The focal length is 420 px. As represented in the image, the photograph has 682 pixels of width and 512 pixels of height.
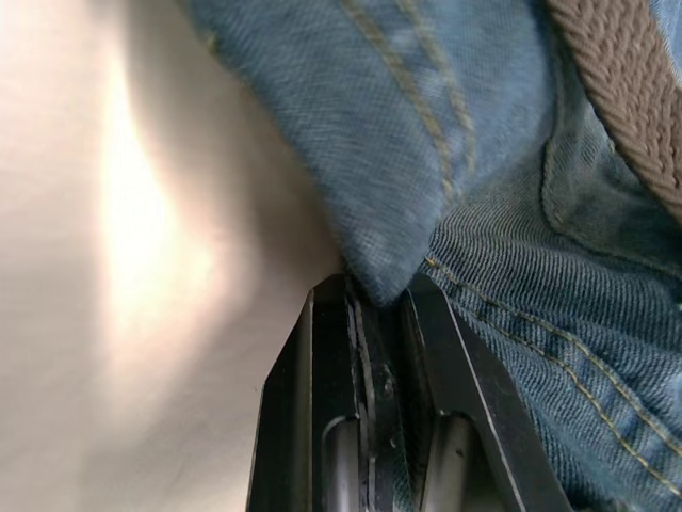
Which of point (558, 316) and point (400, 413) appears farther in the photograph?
point (558, 316)

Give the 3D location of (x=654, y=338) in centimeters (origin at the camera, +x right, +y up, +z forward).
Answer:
(6.9, -2.0, 9.1)

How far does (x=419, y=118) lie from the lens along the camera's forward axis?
6.8 centimetres

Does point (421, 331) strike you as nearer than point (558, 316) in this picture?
Yes

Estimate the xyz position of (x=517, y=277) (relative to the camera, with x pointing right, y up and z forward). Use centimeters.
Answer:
(4.1, -0.7, 9.8)

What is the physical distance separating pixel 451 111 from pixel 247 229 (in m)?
0.046

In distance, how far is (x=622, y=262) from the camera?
10.4cm

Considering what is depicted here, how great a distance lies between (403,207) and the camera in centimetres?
6.9

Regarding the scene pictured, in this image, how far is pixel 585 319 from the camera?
95 millimetres

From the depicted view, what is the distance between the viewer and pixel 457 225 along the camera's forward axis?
0.325 ft

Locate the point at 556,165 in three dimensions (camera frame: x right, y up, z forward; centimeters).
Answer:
(5.6, 2.2, 10.9)

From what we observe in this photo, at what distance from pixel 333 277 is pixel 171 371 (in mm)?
40

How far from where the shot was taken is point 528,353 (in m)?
0.091

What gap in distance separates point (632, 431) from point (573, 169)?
0.065 metres

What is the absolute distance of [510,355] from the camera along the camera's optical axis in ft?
0.301

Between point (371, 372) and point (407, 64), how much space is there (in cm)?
4.9

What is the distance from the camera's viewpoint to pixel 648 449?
0.083m

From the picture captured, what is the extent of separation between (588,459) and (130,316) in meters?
0.096

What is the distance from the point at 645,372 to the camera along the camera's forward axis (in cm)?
8.7

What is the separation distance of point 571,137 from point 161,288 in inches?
4.16

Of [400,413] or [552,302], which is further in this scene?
[552,302]
